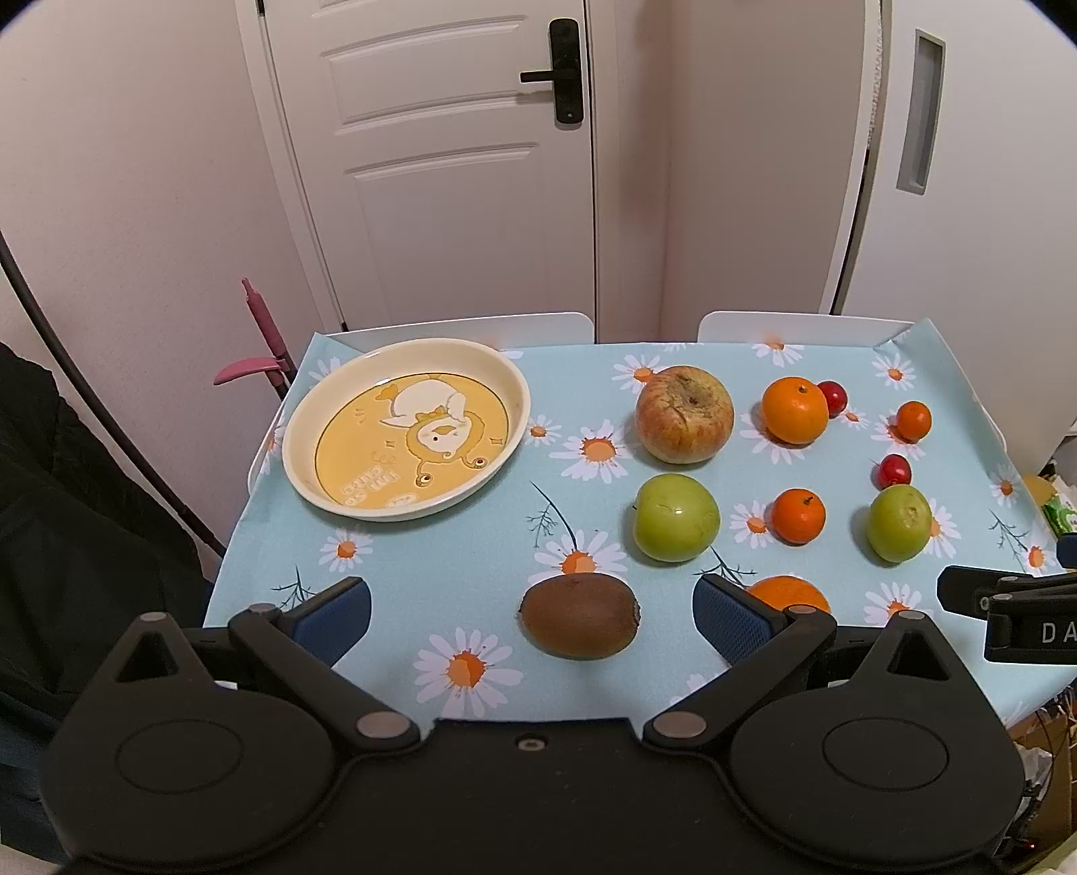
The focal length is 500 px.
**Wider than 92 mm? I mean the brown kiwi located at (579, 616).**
No.

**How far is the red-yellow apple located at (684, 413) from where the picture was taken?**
0.33 m.

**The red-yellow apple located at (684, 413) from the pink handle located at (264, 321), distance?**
0.51 m.

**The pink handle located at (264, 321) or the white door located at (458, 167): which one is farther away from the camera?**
The white door.

